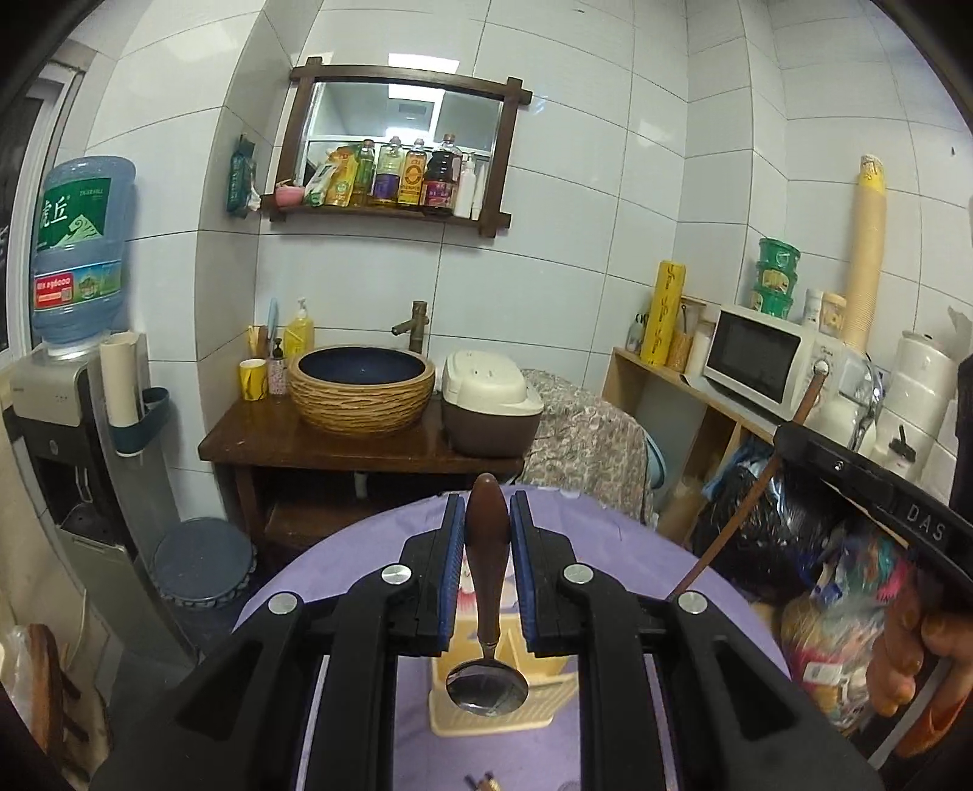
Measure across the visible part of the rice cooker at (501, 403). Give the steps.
True span: about 22.3 cm
Edge pixels: (442, 403), (542, 403)
Span in pixels = 542 - 442 = 100 px
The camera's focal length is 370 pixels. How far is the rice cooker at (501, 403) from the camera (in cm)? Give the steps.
Depth = focal length * true span / span in pixels = 370 * 22.3 / 100 = 82.5 cm
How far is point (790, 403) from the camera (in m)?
0.70
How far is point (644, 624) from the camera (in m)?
0.06
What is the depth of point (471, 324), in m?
1.19
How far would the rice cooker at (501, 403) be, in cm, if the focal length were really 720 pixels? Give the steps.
Depth = focal length * true span / span in pixels = 720 * 22.3 / 100 = 160.6 cm
